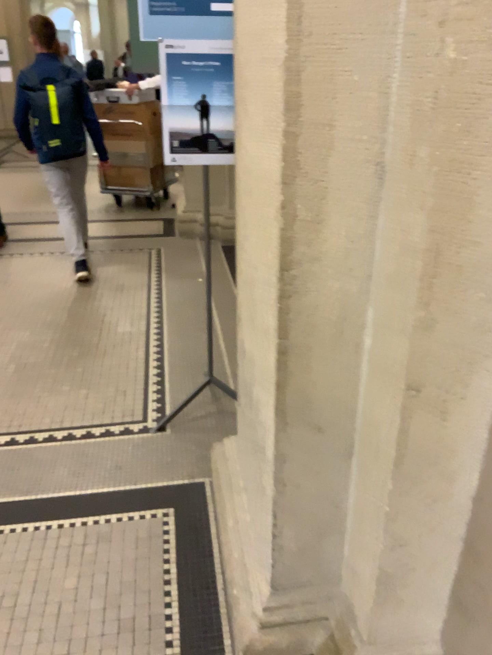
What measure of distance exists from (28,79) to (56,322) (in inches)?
65.8

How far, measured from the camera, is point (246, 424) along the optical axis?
168cm

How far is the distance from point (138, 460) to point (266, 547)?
3.42 ft

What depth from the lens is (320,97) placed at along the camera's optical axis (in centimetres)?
88

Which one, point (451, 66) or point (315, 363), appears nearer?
point (451, 66)

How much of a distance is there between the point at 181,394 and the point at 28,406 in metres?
0.71

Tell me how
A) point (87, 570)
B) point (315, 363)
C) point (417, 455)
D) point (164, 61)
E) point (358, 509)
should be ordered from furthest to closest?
point (164, 61) → point (87, 570) → point (358, 509) → point (315, 363) → point (417, 455)

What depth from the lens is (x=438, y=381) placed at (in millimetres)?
933

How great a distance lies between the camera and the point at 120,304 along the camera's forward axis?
3.65 meters

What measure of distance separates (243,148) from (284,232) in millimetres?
378

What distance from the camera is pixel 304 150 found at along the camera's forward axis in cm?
91

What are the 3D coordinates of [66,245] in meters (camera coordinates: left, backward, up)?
(1.36, -4.15, 0.60)

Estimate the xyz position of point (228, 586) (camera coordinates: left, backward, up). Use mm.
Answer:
(54, -1555, -737)

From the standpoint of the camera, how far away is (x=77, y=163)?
3.92 metres

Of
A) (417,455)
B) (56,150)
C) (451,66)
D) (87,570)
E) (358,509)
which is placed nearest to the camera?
(451,66)

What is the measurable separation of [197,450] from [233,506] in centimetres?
64

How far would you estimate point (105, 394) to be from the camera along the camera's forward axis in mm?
2674

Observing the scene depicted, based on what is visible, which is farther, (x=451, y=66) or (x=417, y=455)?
(x=417, y=455)

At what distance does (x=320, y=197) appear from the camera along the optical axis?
945 mm

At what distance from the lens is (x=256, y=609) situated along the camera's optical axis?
4.49 feet

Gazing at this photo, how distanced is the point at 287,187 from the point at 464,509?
0.71 meters

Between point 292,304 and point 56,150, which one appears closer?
point 292,304

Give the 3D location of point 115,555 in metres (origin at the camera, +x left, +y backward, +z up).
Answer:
(0.43, -1.79, -0.75)
